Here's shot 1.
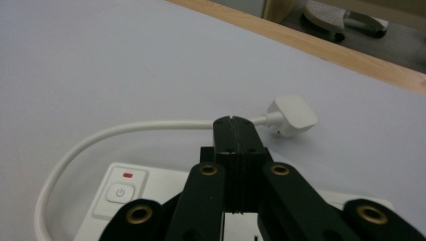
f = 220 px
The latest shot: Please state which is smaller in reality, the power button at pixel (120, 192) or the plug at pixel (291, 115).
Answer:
the power button
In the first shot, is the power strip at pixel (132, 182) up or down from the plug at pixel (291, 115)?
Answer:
down
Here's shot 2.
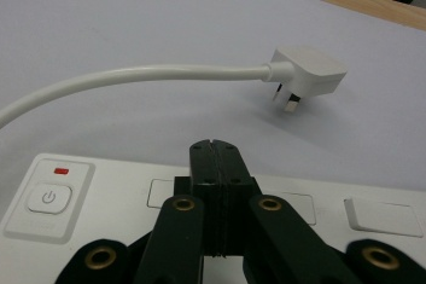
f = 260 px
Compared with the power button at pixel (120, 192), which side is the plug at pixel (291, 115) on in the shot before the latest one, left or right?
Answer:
right
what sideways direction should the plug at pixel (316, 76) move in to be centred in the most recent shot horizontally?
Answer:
left
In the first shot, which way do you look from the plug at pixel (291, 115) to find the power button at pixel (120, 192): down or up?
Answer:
down
